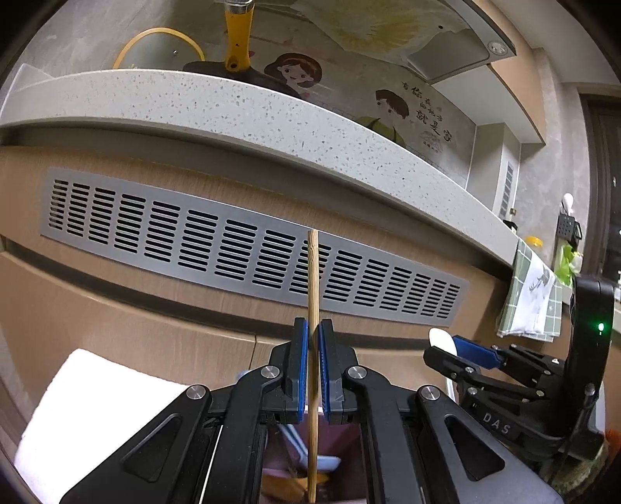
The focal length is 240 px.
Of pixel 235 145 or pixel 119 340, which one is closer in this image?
pixel 235 145

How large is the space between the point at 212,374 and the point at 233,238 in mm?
165

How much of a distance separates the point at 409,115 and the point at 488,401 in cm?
102.8

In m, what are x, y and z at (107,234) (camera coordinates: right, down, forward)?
(-0.202, -0.028, 0.172)

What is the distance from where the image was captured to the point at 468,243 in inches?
11.46

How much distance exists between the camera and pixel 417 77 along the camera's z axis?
74.7 cm

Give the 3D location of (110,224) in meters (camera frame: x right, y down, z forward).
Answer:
(-0.198, -0.038, 0.171)

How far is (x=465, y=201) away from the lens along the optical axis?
244 millimetres

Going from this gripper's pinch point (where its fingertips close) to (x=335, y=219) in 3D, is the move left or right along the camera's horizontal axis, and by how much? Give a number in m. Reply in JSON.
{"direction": "right", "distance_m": 0.024}

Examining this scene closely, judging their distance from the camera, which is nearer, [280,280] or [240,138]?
[240,138]

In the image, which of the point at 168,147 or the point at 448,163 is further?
the point at 448,163

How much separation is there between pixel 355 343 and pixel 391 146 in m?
0.233

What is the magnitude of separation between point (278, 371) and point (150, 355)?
23.4 cm

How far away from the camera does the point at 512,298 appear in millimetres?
311

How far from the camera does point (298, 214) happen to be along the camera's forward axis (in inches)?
8.73

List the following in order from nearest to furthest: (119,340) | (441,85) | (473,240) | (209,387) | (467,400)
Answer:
(467,400), (119,340), (209,387), (473,240), (441,85)

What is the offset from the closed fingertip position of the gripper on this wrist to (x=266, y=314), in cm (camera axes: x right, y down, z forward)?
(-4.7, 1.9, 11.0)

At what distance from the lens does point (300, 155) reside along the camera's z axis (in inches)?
7.23

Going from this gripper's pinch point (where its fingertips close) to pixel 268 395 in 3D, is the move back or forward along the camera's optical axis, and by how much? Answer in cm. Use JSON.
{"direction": "back", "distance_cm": 5.8}

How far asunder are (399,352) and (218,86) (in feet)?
1.272

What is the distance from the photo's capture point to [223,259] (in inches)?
8.39

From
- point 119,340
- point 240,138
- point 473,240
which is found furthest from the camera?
point 473,240

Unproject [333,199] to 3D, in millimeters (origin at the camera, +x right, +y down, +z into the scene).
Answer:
(22, -61, 227)

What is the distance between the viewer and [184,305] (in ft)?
0.720

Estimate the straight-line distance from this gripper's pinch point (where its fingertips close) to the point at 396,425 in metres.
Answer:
0.082

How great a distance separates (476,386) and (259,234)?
217mm

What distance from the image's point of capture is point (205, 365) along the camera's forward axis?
0.240m
